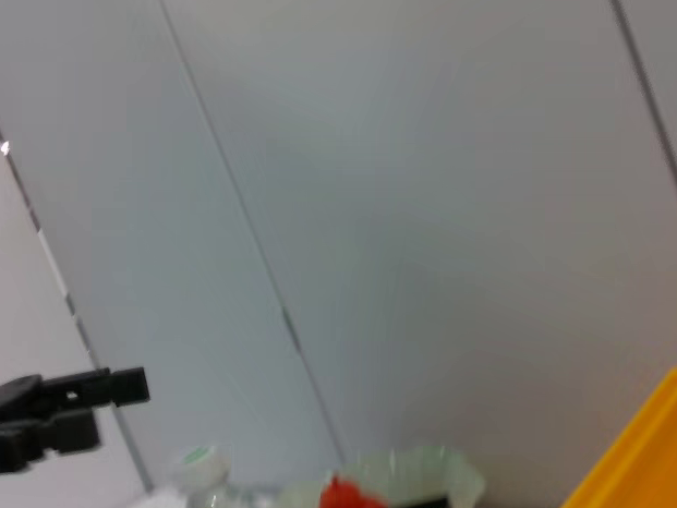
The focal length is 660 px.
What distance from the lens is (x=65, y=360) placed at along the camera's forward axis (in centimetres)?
93.0

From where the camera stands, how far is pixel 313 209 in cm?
60.9

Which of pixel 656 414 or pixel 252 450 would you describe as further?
pixel 252 450

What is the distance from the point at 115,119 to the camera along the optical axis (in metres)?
0.767

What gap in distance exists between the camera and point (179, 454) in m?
0.892

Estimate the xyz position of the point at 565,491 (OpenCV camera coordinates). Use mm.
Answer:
(175, 183, 512)

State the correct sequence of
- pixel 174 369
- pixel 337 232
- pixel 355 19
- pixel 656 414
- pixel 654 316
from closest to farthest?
pixel 656 414 < pixel 654 316 < pixel 355 19 < pixel 337 232 < pixel 174 369

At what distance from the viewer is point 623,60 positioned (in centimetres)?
40.8

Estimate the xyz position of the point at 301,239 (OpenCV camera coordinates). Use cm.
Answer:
(-3.5, -1.4, 63.0)

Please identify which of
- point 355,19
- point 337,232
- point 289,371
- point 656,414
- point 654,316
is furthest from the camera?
point 289,371

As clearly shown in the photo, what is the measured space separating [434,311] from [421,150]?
0.134 meters

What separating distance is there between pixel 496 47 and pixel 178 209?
416mm

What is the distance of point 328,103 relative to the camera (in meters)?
0.563

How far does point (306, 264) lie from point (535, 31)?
0.299 meters

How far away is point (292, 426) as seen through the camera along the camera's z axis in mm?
724

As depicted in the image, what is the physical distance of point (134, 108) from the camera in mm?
739

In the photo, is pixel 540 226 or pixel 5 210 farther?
pixel 5 210

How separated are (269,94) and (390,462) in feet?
1.170

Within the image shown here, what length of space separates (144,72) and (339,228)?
0.294 m

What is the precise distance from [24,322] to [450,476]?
0.635 m

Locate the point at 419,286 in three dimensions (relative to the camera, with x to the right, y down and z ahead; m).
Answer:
(0.068, 0.027, 0.554)

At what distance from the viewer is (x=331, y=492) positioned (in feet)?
1.724

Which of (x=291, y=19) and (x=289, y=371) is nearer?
(x=291, y=19)
